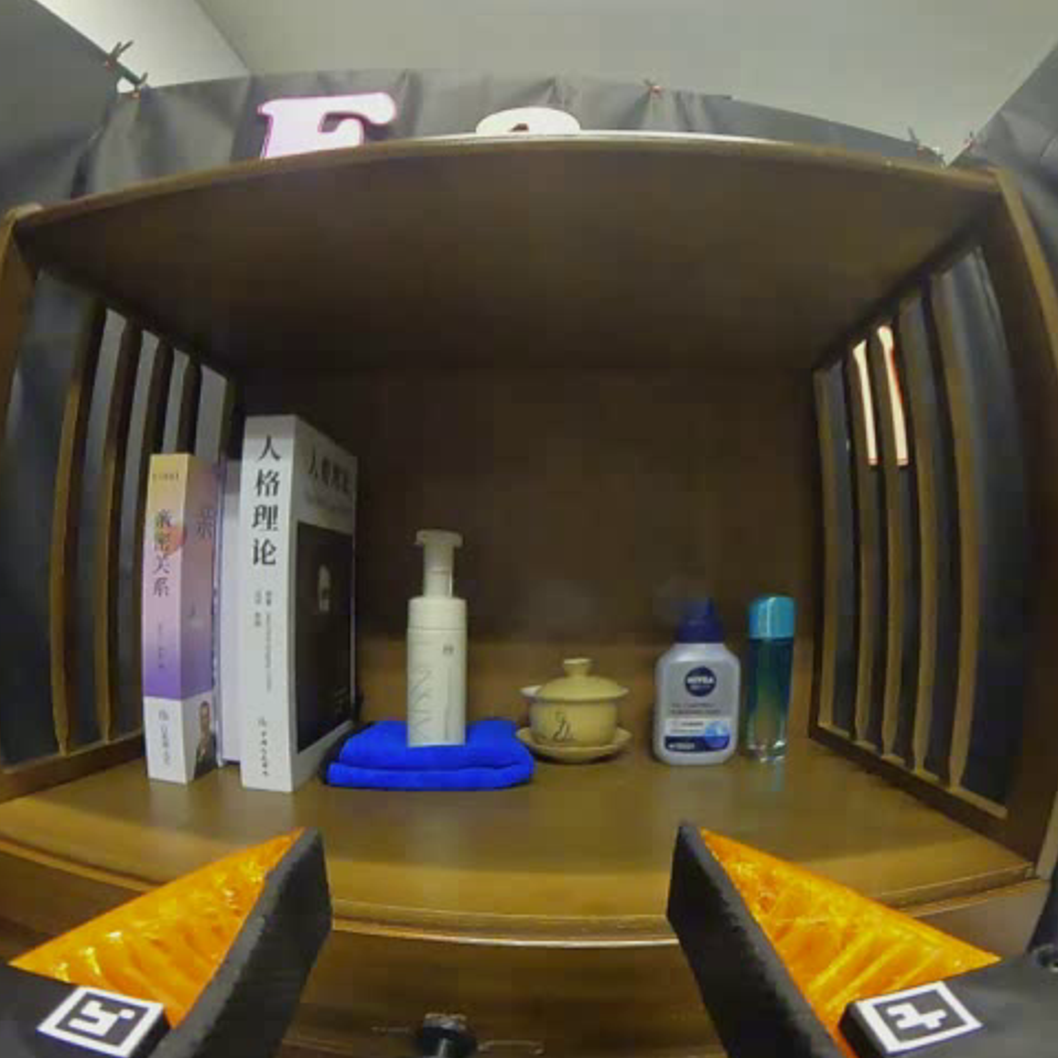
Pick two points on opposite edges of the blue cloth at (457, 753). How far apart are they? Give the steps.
True size ≈ 12.2 cm
Endpoints: (338, 753), (527, 753)
Size in the image = 527 - 338 = 189 px
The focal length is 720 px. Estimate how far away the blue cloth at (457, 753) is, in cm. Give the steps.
Depth = focal length * true size / size in the image = 720 * 12.2 / 189 = 46.5 cm
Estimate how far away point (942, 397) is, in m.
0.360
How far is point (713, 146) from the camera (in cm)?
27.8
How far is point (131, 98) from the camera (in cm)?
105.0
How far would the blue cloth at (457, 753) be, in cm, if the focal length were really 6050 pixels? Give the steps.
Depth = focal length * true size / size in the image = 6050 * 12.2 / 189 = 390.5 cm
